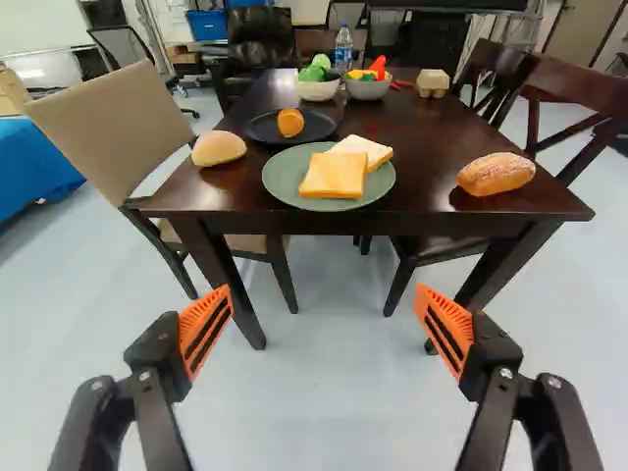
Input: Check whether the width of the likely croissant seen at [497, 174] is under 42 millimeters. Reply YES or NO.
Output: NO
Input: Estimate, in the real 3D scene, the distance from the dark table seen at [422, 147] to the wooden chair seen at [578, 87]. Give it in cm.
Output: 48.5 centimeters or so.
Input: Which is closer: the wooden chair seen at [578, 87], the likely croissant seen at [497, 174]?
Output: The likely croissant is closest.
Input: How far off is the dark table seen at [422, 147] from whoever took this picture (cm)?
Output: That's 56.4 centimeters.
